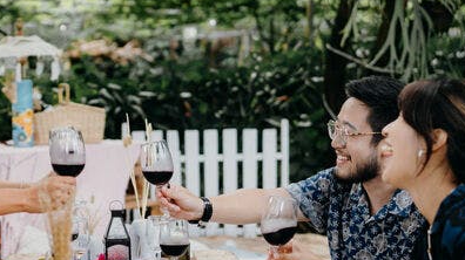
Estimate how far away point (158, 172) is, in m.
3.027
